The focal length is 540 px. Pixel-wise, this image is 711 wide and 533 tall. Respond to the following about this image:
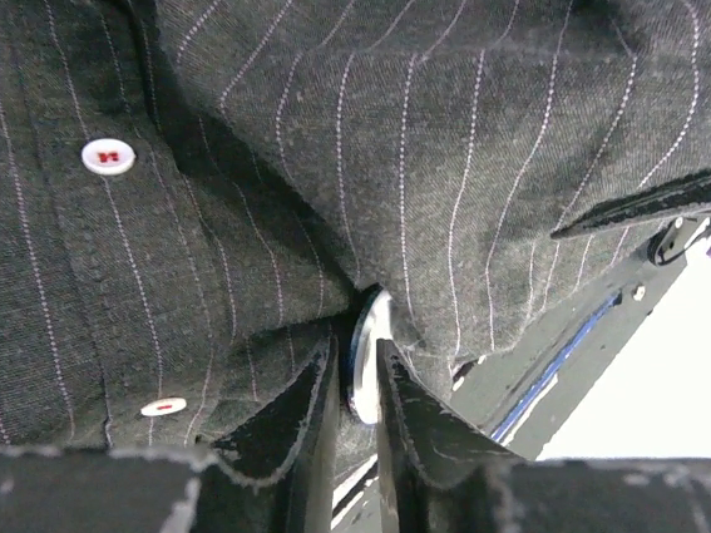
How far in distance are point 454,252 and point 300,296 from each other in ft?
0.136

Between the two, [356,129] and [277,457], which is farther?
[356,129]

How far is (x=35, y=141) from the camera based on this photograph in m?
0.125

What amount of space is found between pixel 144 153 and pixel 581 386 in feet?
1.123

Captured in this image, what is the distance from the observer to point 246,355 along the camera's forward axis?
13.7cm

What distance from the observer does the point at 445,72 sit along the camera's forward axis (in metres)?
0.093

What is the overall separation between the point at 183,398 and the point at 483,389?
0.226 m

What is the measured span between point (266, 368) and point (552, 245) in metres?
0.079

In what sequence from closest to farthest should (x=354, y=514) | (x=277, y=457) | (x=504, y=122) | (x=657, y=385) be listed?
(x=277, y=457) < (x=504, y=122) < (x=354, y=514) < (x=657, y=385)

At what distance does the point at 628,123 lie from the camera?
92 millimetres

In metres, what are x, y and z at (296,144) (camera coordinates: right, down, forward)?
(-0.011, -0.022, 0.100)

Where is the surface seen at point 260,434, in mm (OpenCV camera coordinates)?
(-15, 26, 82)

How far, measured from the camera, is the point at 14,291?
0.355 ft

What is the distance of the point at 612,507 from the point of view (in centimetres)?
3.1

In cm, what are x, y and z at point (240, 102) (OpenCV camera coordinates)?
(-2.2, -3.1, 10.4)

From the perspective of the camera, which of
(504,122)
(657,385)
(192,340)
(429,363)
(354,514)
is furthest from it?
(657,385)

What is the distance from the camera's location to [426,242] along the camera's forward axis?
0.363 feet

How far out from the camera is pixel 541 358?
0.344 meters

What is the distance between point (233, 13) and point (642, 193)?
90 millimetres

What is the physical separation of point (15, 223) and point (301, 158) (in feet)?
0.202

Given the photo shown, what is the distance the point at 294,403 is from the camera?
96mm

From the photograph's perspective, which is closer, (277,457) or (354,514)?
(277,457)

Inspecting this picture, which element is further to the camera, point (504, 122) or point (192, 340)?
point (192, 340)
